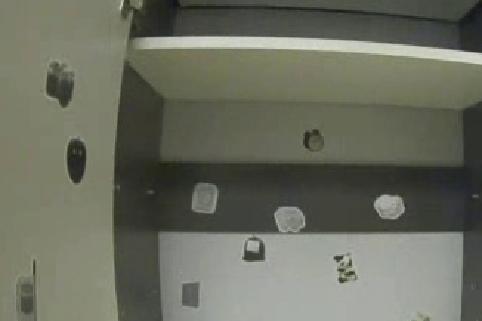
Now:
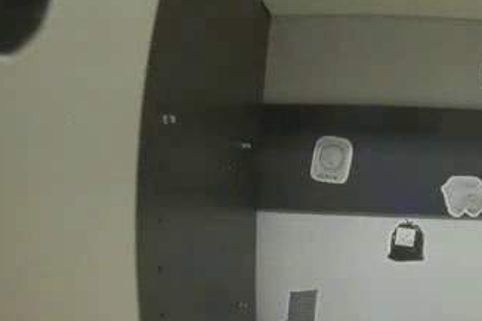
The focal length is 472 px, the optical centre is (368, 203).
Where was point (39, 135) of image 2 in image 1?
[86, 209]
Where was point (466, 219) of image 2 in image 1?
[291, 234]
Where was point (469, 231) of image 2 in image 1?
[294, 241]
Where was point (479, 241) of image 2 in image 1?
[301, 248]
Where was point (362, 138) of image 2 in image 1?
[224, 184]
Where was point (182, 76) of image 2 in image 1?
[123, 163]
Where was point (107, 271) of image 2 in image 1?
[105, 263]
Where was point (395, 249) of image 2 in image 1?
[247, 254]
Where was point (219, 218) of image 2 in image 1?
[138, 238]
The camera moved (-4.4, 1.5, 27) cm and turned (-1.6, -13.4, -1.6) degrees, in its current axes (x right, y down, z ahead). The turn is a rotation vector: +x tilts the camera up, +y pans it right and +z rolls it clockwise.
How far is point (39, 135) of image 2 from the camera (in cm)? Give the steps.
Same point in image 1: (86, 209)
Lens distortion: too large to triangulate
Estimated depth ≈ 12.5 cm
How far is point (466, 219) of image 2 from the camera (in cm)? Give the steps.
Same point in image 1: (291, 234)
Lens distortion: too large to triangulate
Estimated depth ≈ 44.3 cm
